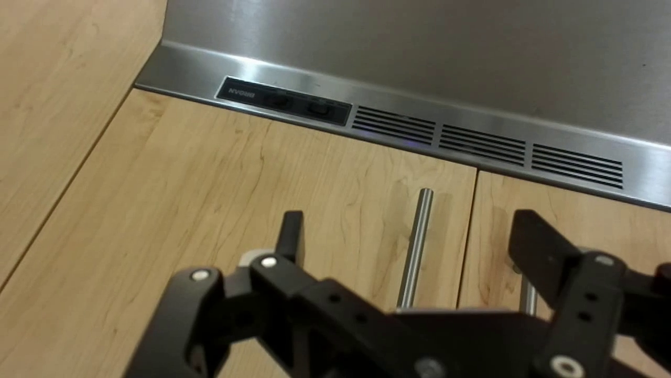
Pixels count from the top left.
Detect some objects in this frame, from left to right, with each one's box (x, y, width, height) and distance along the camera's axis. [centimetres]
- wooden cabinet: [0, 90, 476, 287], 37.9 cm
- stainless steel range hood: [136, 0, 535, 211], 37.2 cm
- wooden cabinet: [459, 172, 212, 205], 35.5 cm

